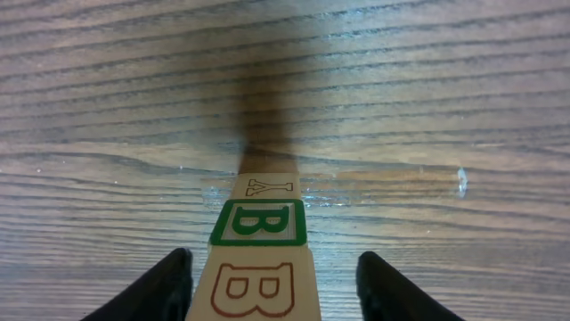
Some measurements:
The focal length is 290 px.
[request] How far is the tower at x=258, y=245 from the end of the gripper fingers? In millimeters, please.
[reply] 16 millimeters
